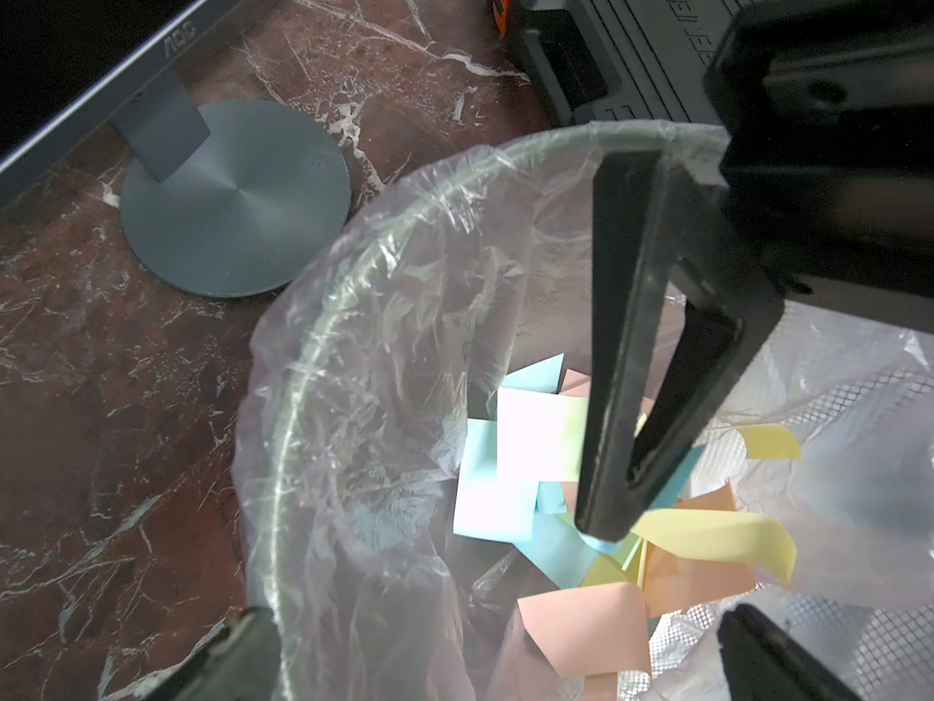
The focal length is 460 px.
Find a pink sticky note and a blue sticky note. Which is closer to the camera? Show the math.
Pink sticky note: pixel (587, 626), depth ≈ 25.9 cm
Blue sticky note: pixel (555, 549), depth ≈ 29.1 cm
Depths: 25.9 < 29.1
Closer to the camera: pink sticky note
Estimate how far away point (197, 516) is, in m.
0.353
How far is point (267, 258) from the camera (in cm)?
41.0
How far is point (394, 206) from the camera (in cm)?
13.9
